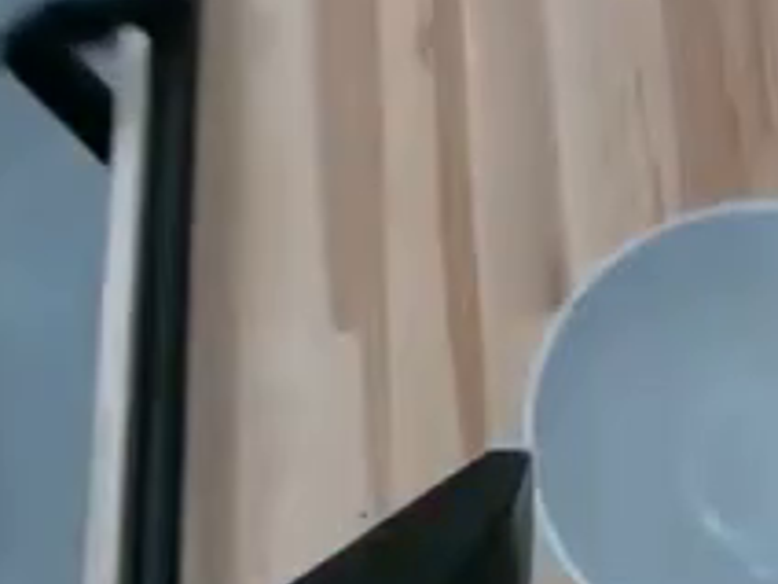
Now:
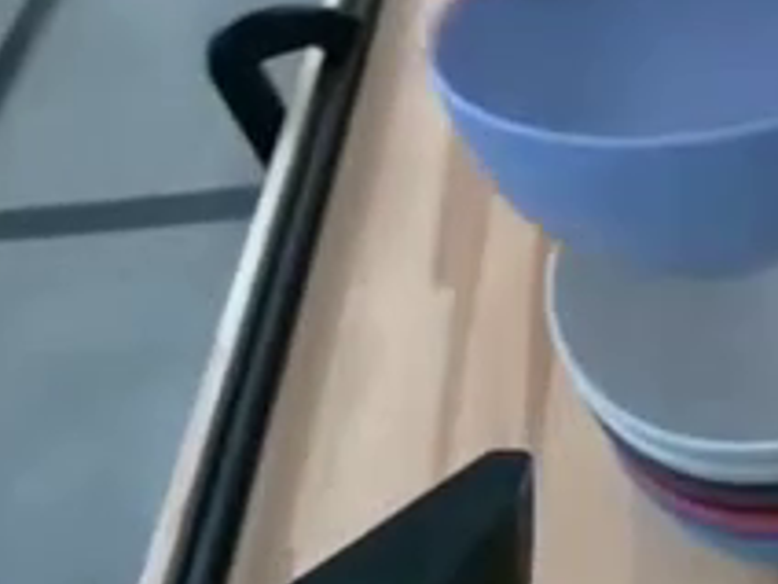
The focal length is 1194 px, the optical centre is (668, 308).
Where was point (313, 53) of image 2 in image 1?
[134, 36]
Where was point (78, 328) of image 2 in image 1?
out of view
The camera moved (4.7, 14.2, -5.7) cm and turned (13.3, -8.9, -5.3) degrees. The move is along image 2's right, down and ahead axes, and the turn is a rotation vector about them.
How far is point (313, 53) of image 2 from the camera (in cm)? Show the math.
In image 1: (134, 36)
Lens distortion: small
With the camera's turn undone = (134, 36) rotated by (-13.3, 8.9, 5.3) degrees = (368, 289)
Shift in y = 289 − 53 = 236 px
Pixels from centre = 289 − 308 = -19 px
Depth = (focal length × move down − pixels from centre × move ahead) / shift = (1194 × 14.2 − (-19) × (-5.7)) / 236 = (16954.8 − 108.3) / 236 = 16846.5 / 236 = 71.4 cm
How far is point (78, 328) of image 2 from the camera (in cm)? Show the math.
In image 1: out of view, so can't triangulate
Depth by eye ≈ 190.5 cm
